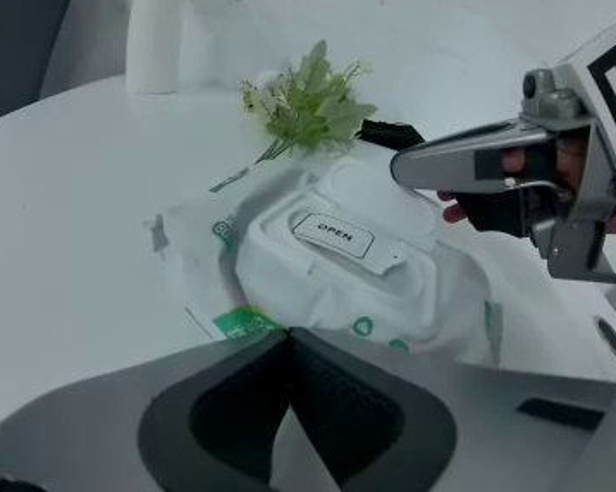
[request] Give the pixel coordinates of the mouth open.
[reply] no mouth open in this image
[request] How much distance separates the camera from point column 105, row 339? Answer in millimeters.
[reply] 107
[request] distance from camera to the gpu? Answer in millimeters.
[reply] can't see any gpu
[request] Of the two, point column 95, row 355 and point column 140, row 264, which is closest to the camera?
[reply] point column 95, row 355
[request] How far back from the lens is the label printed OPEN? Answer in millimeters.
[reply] 149
